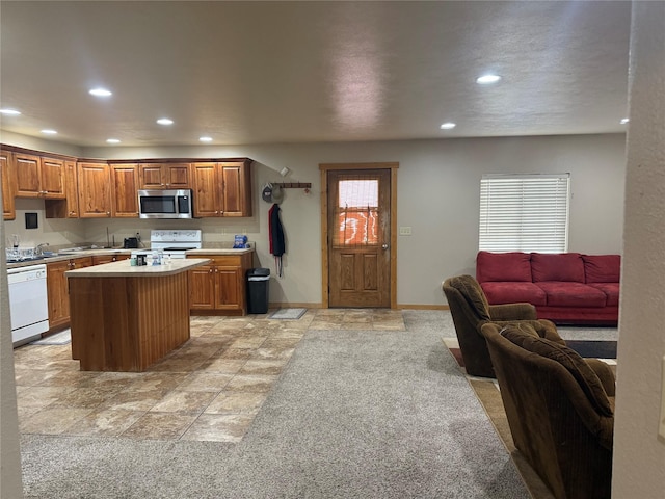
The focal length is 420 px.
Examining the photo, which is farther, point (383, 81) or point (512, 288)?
point (512, 288)

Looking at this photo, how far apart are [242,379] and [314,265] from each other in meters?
2.97

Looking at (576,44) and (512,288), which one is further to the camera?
(512,288)

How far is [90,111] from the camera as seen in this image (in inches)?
169

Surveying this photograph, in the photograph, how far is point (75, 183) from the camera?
5.98m

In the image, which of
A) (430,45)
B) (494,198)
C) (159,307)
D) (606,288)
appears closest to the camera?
(430,45)

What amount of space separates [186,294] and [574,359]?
4.02m

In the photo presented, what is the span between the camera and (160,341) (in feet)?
13.9

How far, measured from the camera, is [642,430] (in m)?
0.71

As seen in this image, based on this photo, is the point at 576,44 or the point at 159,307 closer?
the point at 576,44

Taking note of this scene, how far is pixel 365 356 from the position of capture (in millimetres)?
4301

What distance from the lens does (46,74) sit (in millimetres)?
3170

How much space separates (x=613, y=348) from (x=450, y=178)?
9.89 feet

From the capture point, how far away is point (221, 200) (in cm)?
618

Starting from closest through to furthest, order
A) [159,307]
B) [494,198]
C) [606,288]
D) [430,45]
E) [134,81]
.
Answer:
1. [430,45]
2. [134,81]
3. [159,307]
4. [606,288]
5. [494,198]

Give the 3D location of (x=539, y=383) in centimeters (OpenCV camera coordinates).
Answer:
(95, 61, 192)

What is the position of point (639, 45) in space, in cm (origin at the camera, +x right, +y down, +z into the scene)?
(53, -35, 72)

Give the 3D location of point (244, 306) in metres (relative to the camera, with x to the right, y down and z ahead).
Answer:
(-1.28, 0.83, 6.10)

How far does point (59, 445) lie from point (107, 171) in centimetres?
461

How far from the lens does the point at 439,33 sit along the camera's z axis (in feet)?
8.22

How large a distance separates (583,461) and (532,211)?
4.88m

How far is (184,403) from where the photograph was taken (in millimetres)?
3256

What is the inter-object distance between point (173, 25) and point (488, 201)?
199 inches
